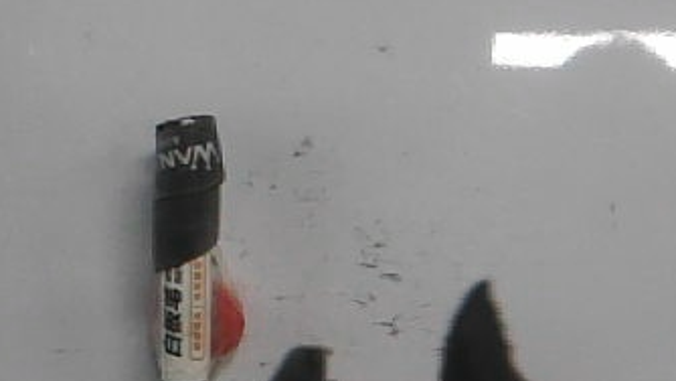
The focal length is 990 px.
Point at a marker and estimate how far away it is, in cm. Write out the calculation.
Position in the image: (189, 157)
Opposite edges: (157, 300), (212, 302)
Span in pixels = sqrt((212 - 157)^2 + (302 - 300)^2) = 55 px
Actual span ≈ 1.7 cm
Distance from the camera = focal length * actual span / span in pixels = 990 * 1.7 / 55 = 30.6 cm
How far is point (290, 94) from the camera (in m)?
0.322
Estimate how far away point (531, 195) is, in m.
0.322
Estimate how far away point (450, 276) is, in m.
0.326
